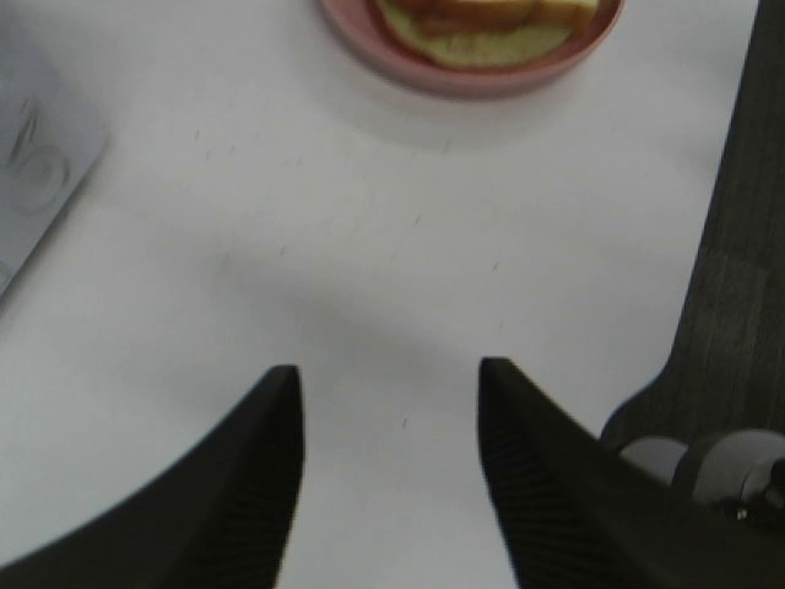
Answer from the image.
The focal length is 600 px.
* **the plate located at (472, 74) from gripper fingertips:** 29.4 cm
